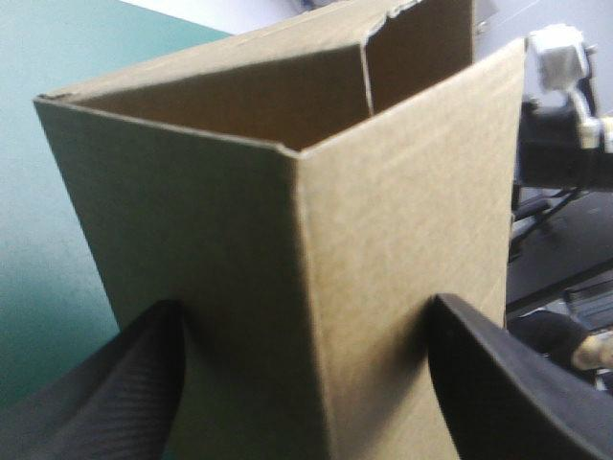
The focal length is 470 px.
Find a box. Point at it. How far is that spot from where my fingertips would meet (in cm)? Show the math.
Where the fingertips would meet: at (308, 330), depth ≈ 12.0 cm
Box: at (383, 241), depth ≈ 9.3 cm
Ahead = object depth - fingertip depth = 9.3 - 12.0 = -2.7 cm
Right of the fingertips ≈ 1.4 cm
Down from the fingertips ≈ -2.5 cm
Total distance = √(ahead² + right² + down²) = √((-2.7)² + 1.4² + (-2.5)²) = 3.9 cm
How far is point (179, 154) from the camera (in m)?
0.091
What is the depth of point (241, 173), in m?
0.079
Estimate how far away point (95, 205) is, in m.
0.137
